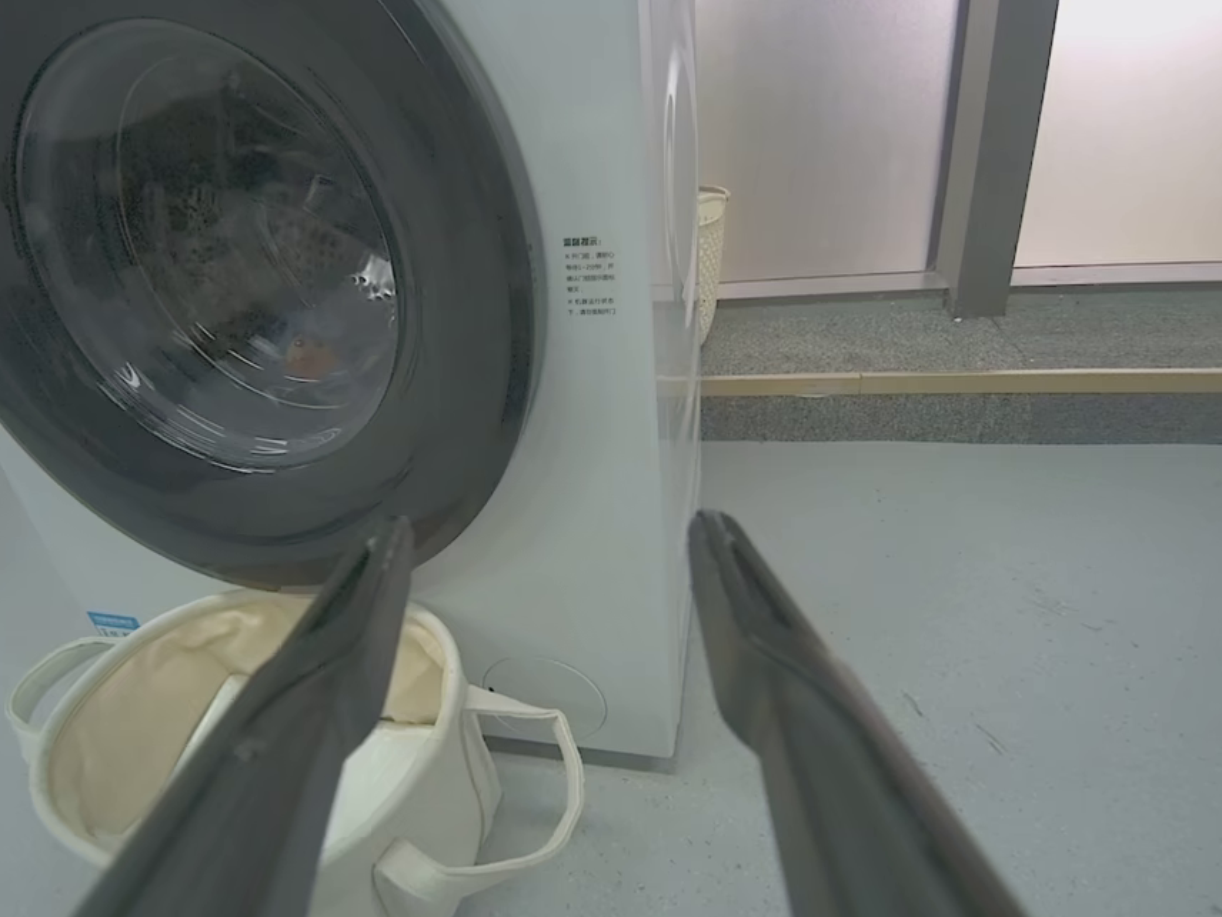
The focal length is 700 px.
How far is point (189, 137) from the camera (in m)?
0.478
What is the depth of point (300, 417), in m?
0.597
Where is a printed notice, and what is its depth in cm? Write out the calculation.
Pixel: (588, 260)
Edge pixels: (587, 235), (592, 315)
Size in the image = √((592 - 587)² + (315 - 235)²) = 80 px
Actual size ≈ 4.6 cm
Depth = focal length × actual size / size in the image = 700 × 4.6 / 80 = 40.2 cm
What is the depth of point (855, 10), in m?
1.104
